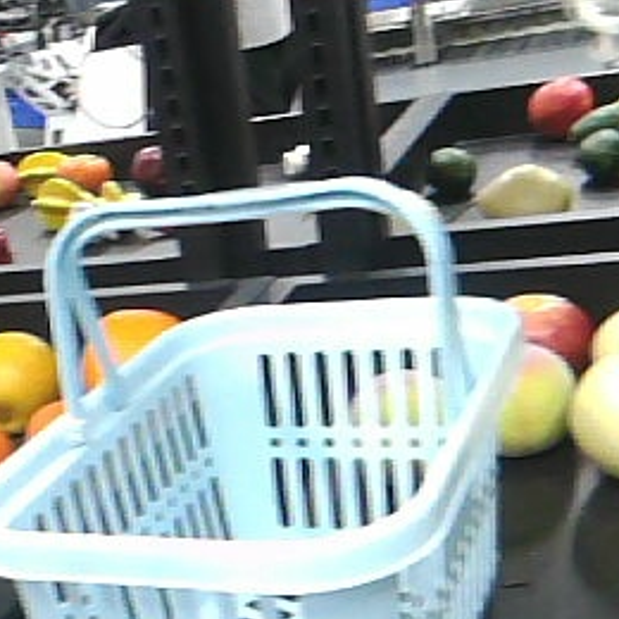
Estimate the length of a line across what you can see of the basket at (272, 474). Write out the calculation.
True size ≈ 22.9 cm
Edges: (46, 428), (496, 521)
Apparent size = sqrt((496 - 46)^2 + (521 - 428)^2) = 460 px
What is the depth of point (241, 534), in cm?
70.6
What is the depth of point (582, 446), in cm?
73.0
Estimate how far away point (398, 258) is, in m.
1.067
